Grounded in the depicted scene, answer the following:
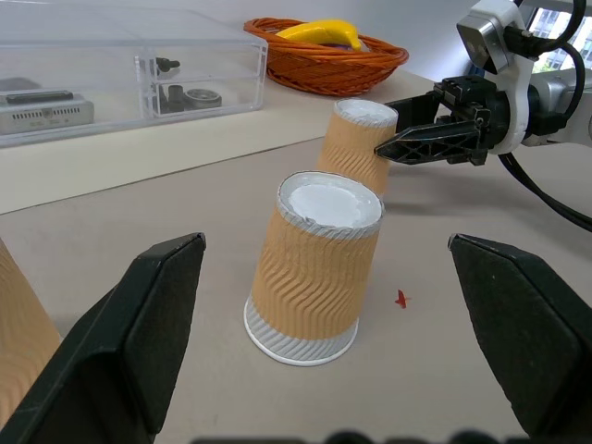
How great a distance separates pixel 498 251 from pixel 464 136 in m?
0.23

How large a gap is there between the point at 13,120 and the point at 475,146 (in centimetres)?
40.2

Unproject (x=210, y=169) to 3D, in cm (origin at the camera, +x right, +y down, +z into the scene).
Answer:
(-8.3, -5.2, 35.0)

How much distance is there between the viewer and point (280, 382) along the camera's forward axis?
18.7 centimetres

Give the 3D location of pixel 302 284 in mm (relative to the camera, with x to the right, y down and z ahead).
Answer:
(2, 29, 172)

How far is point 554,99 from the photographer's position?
28.8 cm

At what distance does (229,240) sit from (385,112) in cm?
16.1

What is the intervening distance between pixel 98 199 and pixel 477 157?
1.000ft

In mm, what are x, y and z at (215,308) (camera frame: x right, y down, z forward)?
(-49, 51, 220)

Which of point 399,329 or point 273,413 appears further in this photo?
point 399,329

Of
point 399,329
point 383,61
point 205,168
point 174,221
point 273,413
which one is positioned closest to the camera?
point 273,413

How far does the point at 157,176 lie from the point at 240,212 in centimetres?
9.0

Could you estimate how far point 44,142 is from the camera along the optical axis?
349 millimetres

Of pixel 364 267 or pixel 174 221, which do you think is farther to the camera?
pixel 174 221

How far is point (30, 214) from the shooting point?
261 millimetres

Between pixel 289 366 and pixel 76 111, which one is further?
pixel 76 111

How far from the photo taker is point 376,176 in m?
0.31

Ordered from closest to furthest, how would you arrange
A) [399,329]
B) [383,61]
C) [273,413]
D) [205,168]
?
[273,413] → [399,329] → [205,168] → [383,61]

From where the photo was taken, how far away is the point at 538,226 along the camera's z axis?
345 millimetres

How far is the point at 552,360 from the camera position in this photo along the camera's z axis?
65 mm

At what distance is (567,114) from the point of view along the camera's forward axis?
289 mm

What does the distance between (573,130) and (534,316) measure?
30.6 centimetres

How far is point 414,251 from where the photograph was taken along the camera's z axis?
0.29 m
